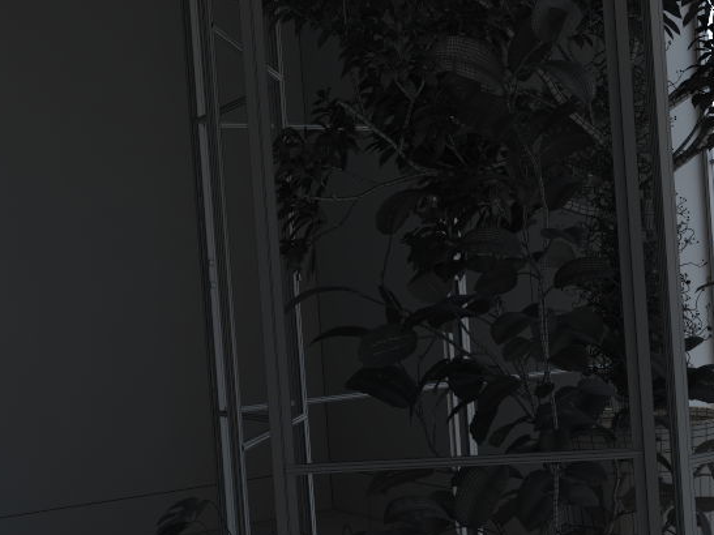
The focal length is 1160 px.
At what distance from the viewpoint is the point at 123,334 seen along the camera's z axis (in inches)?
310

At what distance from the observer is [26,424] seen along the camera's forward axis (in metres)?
7.50

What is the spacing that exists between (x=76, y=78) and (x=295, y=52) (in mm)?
1679

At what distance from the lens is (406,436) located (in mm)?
7645

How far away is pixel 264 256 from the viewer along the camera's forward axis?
254 centimetres

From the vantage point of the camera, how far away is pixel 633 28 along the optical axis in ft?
9.84

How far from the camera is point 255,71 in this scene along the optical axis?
2.55 metres

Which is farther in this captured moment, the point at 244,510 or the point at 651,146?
the point at 244,510

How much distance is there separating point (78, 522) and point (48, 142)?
251cm

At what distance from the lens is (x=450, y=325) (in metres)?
3.67

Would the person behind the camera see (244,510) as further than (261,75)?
Yes

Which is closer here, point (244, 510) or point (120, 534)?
point (244, 510)

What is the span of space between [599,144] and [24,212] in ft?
16.3

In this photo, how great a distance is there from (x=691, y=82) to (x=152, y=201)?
5.33m

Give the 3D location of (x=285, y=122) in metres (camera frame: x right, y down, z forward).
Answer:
(-0.23, -0.47, 3.78)

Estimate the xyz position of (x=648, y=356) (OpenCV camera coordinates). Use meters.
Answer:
(0.61, 0.19, 2.39)

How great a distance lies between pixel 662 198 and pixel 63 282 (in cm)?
588

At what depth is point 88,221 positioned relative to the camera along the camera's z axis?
780cm

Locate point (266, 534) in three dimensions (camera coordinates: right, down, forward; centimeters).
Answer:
(-61, 181, 778)

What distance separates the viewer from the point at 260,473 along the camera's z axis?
327 inches

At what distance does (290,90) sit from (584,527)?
5.78 meters

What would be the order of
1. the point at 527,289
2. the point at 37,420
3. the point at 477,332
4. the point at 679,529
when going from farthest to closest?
the point at 37,420 → the point at 477,332 → the point at 527,289 → the point at 679,529

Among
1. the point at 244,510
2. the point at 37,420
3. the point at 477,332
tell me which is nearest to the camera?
the point at 244,510
